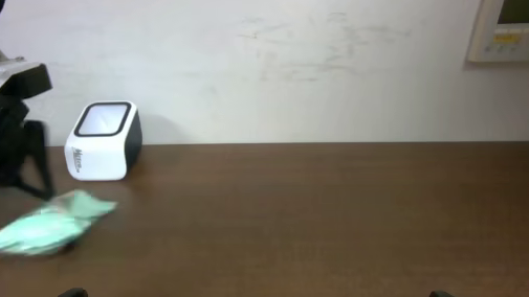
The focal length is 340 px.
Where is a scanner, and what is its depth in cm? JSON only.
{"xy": [103, 141], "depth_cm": 49.6}
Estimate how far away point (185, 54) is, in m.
0.56
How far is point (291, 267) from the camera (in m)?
0.35
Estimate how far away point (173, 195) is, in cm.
47.9
